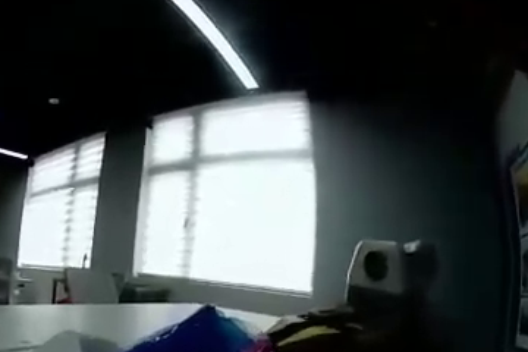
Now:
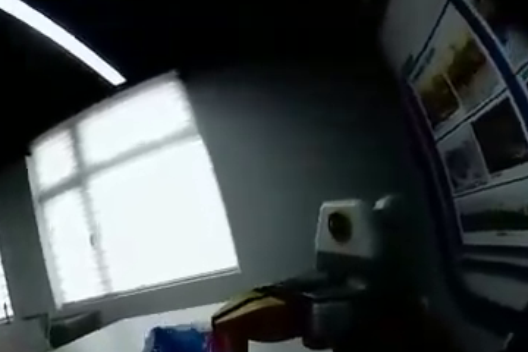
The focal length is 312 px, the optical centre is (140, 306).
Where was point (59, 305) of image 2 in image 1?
[135, 273]
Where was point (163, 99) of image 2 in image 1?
[288, 114]
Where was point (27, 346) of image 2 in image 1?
[95, 297]
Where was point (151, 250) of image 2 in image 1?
[238, 250]
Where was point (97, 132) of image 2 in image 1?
[220, 127]
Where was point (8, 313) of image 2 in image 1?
[85, 264]
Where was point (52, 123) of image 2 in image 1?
[179, 106]
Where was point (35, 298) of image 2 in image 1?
[115, 259]
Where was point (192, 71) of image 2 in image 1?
[322, 97]
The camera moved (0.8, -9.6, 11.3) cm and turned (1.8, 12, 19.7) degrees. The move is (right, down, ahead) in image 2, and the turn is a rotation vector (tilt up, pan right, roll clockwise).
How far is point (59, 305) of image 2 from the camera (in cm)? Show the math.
Match in image 1: (135, 273)
Lens distortion: small
Without the rotation = (135, 273) rotated by (-1.8, -12, -19.7) degrees = (60, 297)
Parallax in y = 297 - 305 = -8 px, too small to triangulate
Depth ≈ 312.1 cm
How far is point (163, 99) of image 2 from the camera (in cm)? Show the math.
Match in image 1: (288, 114)
Lens distortion: too large to triangulate
Depth ≈ 226.8 cm
